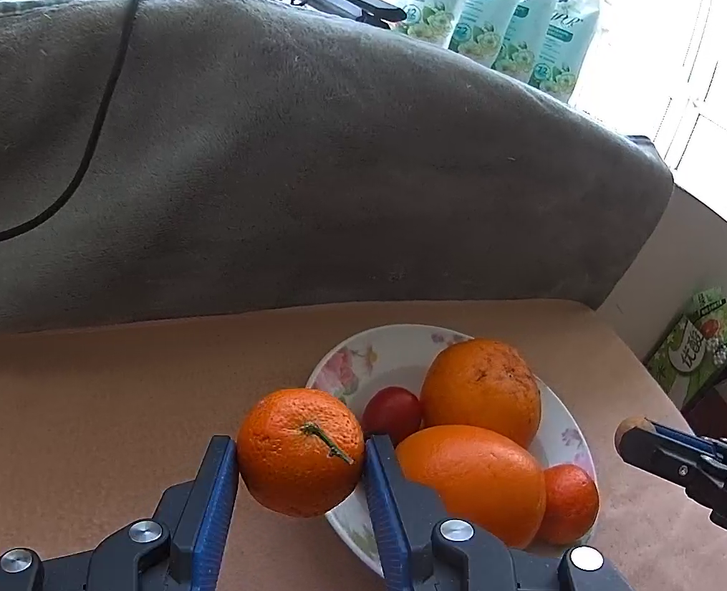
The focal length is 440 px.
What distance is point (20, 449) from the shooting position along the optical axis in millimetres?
154

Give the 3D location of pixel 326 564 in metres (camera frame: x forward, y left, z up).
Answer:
(0.169, 0.013, -0.119)

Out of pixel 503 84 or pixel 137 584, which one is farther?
pixel 503 84

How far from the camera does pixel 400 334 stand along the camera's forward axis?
272 millimetres

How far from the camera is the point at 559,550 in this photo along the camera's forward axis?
181 mm

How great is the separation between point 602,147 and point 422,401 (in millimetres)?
253

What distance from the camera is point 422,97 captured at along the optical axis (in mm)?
218

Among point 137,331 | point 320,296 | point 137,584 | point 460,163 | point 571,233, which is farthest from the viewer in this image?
point 571,233

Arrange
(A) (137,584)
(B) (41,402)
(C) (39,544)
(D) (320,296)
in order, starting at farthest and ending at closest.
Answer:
(D) (320,296) > (B) (41,402) > (C) (39,544) > (A) (137,584)

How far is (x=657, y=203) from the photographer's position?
1.237ft

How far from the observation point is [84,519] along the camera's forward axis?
0.144 meters

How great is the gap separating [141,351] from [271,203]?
110 millimetres

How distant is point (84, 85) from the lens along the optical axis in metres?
0.145

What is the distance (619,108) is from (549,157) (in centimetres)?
149.1

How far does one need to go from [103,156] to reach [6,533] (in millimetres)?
176

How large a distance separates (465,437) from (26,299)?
0.720ft

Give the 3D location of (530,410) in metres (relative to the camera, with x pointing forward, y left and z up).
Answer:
(0.213, -0.089, -0.058)

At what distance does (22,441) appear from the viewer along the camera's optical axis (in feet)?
0.515

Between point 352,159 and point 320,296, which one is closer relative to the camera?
point 352,159

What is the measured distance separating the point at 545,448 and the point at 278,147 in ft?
0.743

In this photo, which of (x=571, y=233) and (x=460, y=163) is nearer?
(x=460, y=163)

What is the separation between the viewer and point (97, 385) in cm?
19.7

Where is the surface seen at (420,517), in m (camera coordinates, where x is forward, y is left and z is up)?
(0.082, -0.013, -0.045)
